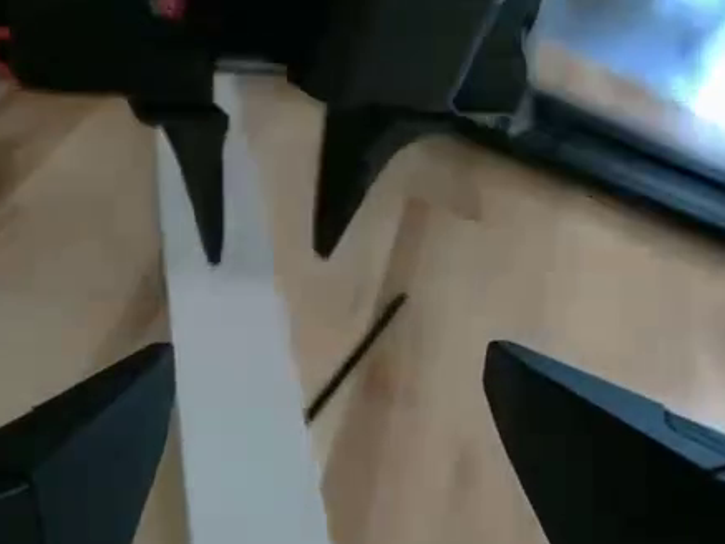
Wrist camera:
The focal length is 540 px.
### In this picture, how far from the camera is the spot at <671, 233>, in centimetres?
About 36.4cm.

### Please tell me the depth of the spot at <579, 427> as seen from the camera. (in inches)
About 3.3in.

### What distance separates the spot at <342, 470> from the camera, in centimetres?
About 21.5cm.

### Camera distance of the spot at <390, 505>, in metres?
About 0.213m.

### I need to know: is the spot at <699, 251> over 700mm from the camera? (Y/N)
N.

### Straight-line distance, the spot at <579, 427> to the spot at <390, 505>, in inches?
About 5.9in.

